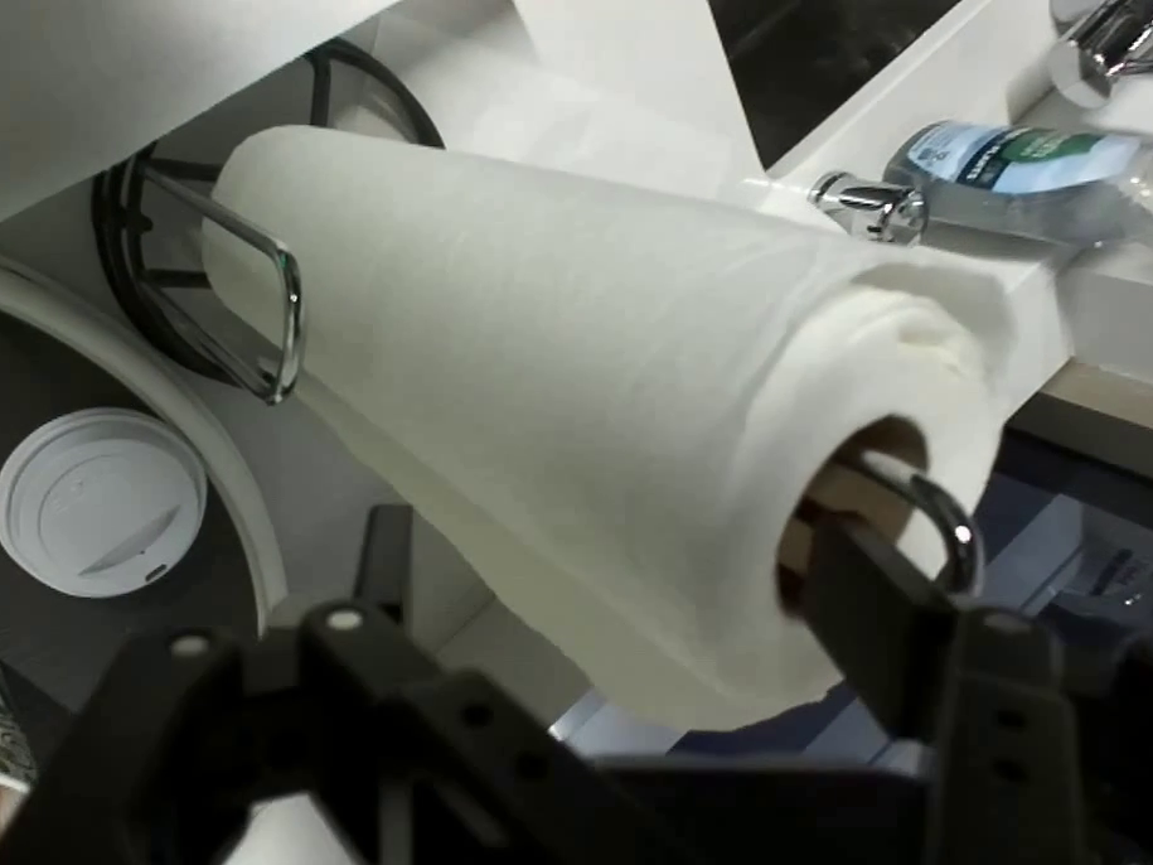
Q1. Grasp planning: width of the loose white lid? (in cm)
A1. 8.8 cm

Q2. Find the distance between the paper towel roll seen at (x=585, y=339) and the loose white lid seen at (x=101, y=502). (in cm)
A2. 28.4 cm

Q3. Identify the one closer to the camera: the paper towel roll or the loose white lid.
A3. the paper towel roll

